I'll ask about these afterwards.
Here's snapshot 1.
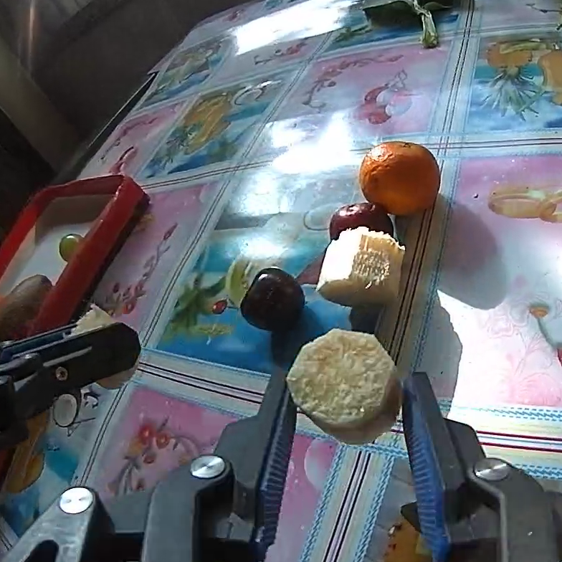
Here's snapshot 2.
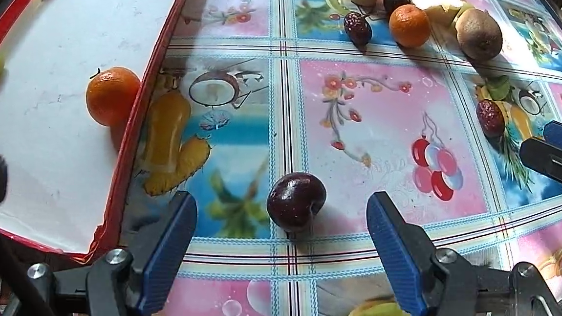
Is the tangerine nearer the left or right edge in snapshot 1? right
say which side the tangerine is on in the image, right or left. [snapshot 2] left
